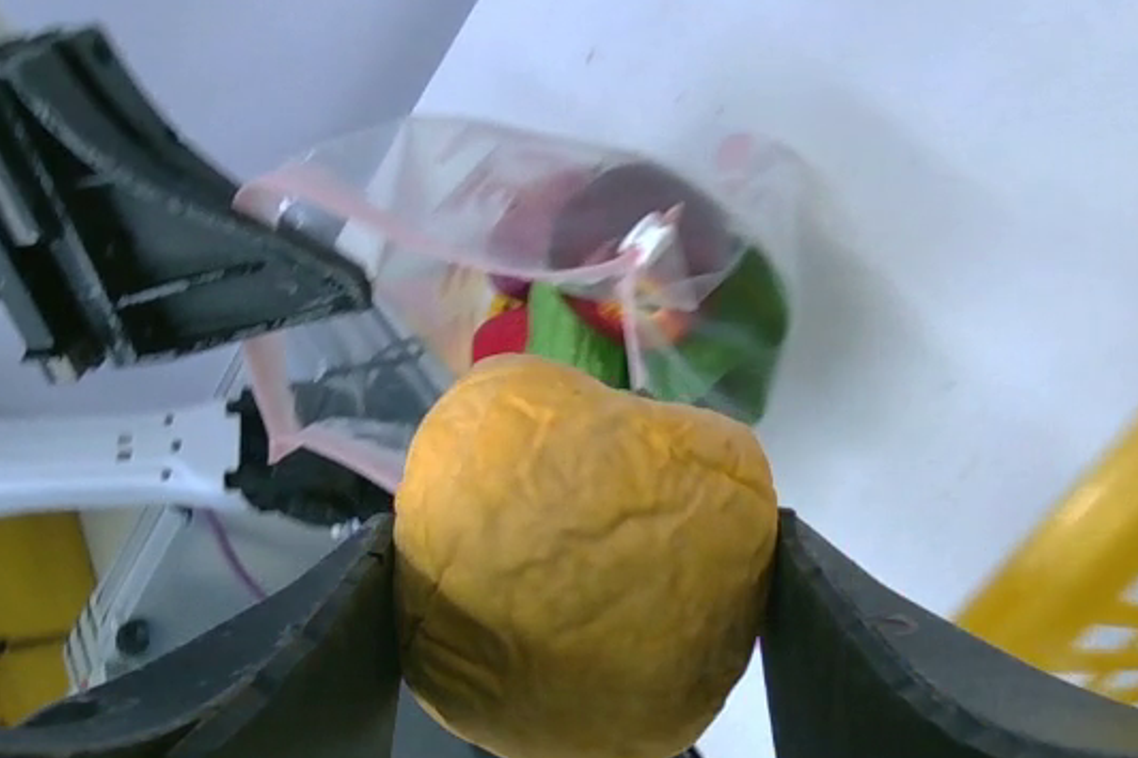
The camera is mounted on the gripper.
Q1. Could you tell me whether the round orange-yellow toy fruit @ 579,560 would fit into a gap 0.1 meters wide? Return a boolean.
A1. true

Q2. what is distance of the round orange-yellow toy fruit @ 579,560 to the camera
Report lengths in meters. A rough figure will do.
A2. The distance from the camera to the round orange-yellow toy fruit @ 579,560 is 0.12 meters.

